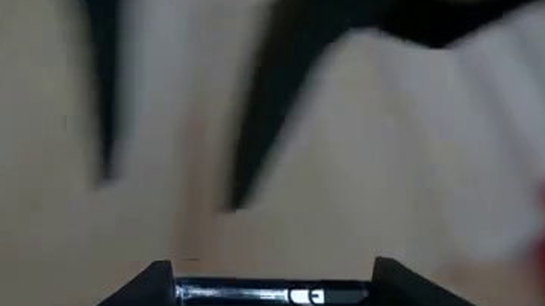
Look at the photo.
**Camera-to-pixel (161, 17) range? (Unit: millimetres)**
285 mm.

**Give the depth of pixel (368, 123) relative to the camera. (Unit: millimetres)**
292 mm.

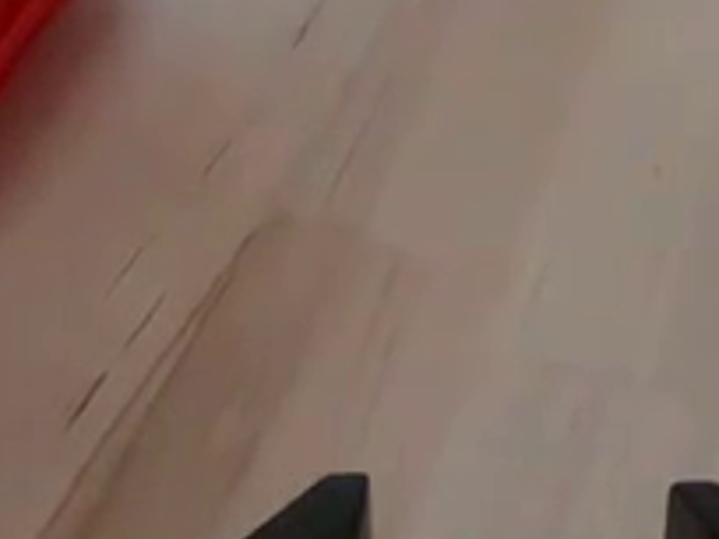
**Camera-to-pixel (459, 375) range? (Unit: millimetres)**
181 mm.

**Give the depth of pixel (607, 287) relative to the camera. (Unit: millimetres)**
190 mm.

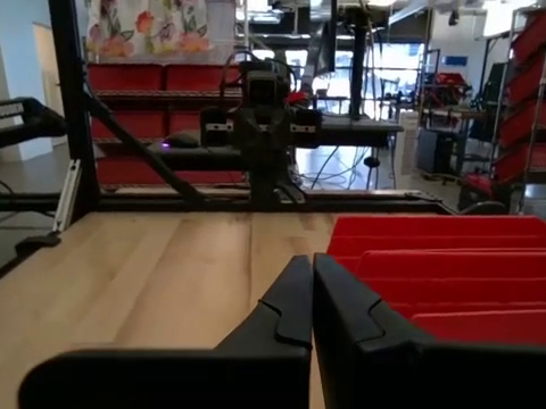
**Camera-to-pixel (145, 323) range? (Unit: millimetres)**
390 mm.

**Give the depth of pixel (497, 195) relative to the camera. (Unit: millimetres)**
3197 mm.

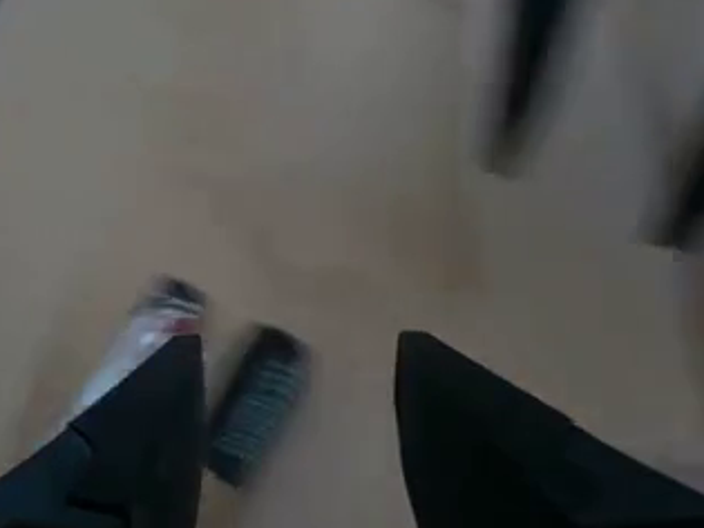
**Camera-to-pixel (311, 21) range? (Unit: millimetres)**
225 mm.

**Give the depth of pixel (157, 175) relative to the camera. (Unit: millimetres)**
182 mm.

